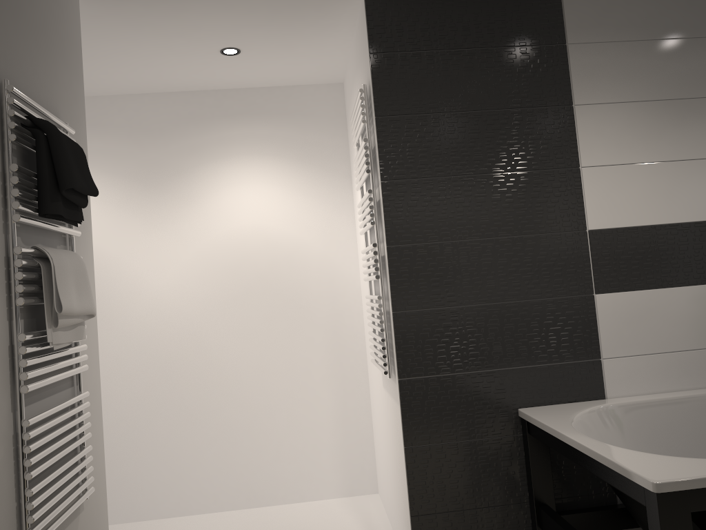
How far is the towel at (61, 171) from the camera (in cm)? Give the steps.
Edges: (54, 125), (70, 224)
True size: about 31.4 cm
Apparent size = sqrt((70 - 54)^2 + (224 - 125)^2) = 100 px
Focal length: about 610 px
Distance = focal length * true size / apparent size = 610 * 31.4 / 100 = 191.5 cm
